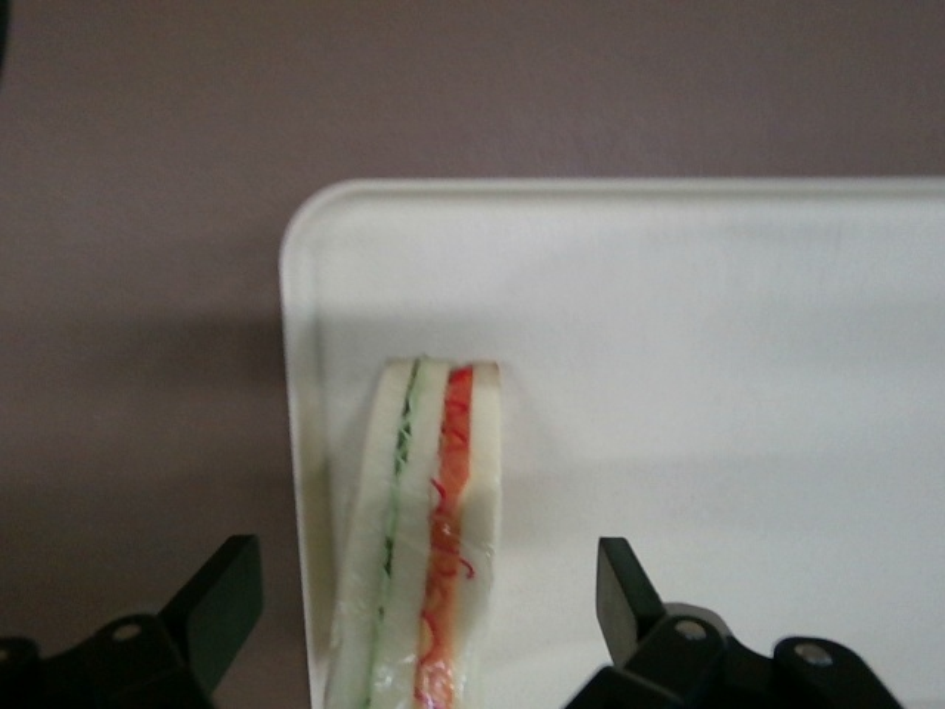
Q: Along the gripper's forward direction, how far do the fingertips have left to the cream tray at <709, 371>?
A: 3.7 inches
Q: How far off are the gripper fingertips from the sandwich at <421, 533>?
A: 1.1 inches
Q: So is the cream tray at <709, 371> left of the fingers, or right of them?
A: right
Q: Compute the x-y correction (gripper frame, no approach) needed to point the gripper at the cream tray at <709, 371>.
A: right by 4.5 inches and up by 1.3 inches
